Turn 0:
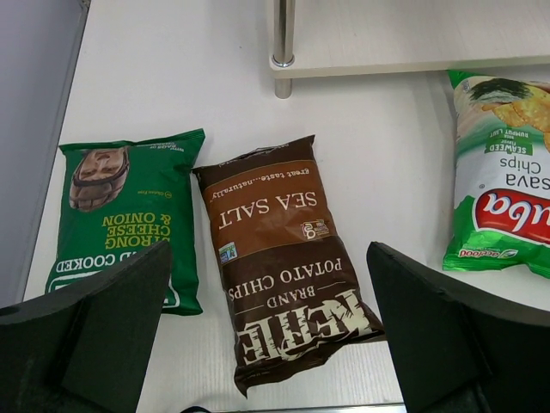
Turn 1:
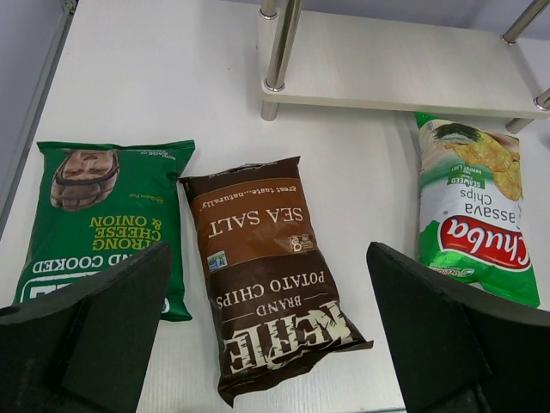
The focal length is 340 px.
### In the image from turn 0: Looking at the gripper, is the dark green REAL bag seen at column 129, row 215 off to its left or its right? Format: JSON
{"value": "left"}

